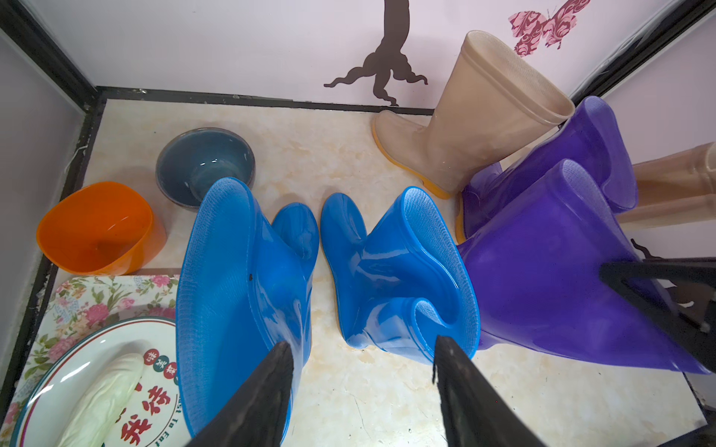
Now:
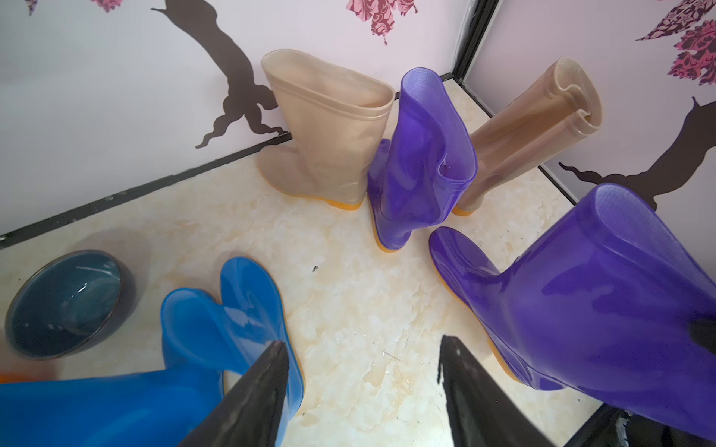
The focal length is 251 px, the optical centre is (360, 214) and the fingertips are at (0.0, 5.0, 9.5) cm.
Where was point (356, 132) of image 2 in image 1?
[516, 128]
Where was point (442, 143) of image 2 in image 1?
[607, 167]
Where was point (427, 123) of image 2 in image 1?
[594, 146]
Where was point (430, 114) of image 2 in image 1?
[601, 140]
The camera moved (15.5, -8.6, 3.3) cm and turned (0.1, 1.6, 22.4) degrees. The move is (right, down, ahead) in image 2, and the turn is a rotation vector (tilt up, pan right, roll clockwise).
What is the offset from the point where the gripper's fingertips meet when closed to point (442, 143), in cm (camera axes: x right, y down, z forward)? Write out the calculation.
Match in image 1: (607, 167)
Lens distortion: small
Without the rotation = (607, 167) rotated by (-0.1, -1.6, -22.4) degrees = (558, 82)
Parallax in x = 558 − 442 = 116 px
Pixels from centre = 558 − 360 = 198 px
Depth = (focal length × move right − pixels from centre × move ahead) / parallax = (251 × 15.5 − 198 × 3.3) / 116 = (3890.5 − 653.4) / 116 = 3237.1 / 116 = 27.9 cm
Right of the camera ≈ 9.1 cm
Down from the camera ≈ -7.4 cm
Offset = (right, down, depth) − fingertips = (9.1, -7.4, 27.9) − (0.0, 5.0, 9.5) = (9.1, -12.4, 18.4) cm
Would the fingertips close on that exact spot? no
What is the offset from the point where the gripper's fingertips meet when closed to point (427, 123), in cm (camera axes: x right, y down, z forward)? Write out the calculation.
Match in image 1: (594, 146)
Lens distortion: small
Without the rotation = (594, 146) rotated by (-0.1, -1.6, -22.4) degrees = (539, 67)
Parallax in x = 539 − 427 = 112 px
Pixels from centre = 539 − 360 = 179 px
Depth = (focal length × move right − pixels from centre × move ahead) / parallax = (251 × 15.5 − 179 × 3.3) / 112 = (3890.5 − 590.7) / 112 = 3299.8 / 112 = 29.5 cm
Right of the camera ≈ 7.9 cm
Down from the camera ≈ -10.0 cm
Offset = (right, down, depth) − fingertips = (7.9, -10.0, 29.5) − (0.0, 5.0, 9.5) = (7.9, -15.0, 20.0) cm
Would the fingertips close on that exact spot? no
